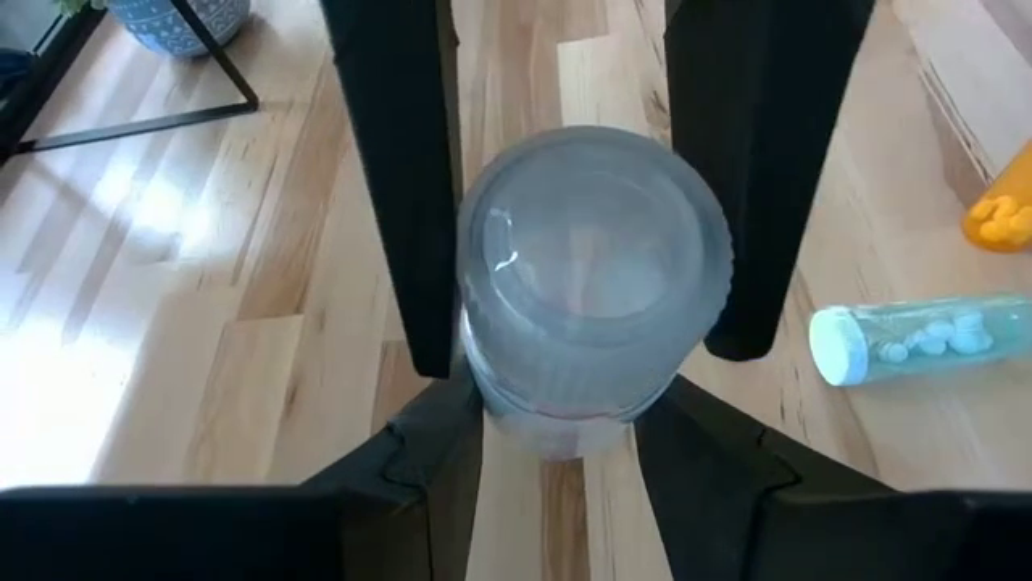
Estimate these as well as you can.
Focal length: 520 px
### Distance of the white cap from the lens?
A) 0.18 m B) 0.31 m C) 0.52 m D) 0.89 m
A) 0.18 m

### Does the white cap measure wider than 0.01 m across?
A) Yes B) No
A) Yes

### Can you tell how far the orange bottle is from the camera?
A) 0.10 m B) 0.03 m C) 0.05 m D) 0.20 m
D) 0.20 m

